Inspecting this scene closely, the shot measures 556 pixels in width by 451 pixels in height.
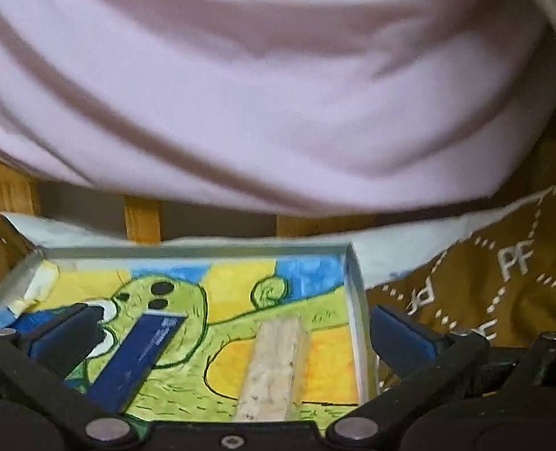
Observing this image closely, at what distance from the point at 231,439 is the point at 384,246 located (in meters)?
0.386

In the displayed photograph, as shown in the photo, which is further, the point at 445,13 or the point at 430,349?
the point at 445,13

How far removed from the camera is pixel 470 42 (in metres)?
0.435

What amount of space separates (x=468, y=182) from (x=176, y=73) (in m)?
0.350

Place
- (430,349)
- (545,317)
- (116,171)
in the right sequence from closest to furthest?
1. (430,349)
2. (545,317)
3. (116,171)

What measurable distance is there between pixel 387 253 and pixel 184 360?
0.223 metres

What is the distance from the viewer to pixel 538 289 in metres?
0.284

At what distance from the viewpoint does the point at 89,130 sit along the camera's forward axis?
446mm

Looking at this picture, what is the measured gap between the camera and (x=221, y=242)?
1.432ft

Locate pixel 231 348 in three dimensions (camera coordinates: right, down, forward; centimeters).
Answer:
(-3.7, 10.1, 33.4)

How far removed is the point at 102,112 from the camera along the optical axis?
42.7 cm

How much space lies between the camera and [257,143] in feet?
1.448

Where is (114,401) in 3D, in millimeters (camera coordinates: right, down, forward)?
(-113, 128, 267)

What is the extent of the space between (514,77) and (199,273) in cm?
42.0

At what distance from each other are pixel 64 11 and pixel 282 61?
0.918 ft

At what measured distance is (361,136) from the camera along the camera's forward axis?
44.6 centimetres

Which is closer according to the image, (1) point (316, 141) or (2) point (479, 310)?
(2) point (479, 310)

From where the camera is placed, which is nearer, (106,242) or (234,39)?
(234,39)

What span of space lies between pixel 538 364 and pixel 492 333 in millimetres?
258

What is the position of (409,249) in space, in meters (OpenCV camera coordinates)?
(0.134, 0.025, 0.419)

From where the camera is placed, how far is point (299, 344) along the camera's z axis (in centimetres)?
29.0

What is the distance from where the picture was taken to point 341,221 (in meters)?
0.470

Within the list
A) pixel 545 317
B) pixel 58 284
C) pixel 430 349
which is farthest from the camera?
pixel 58 284
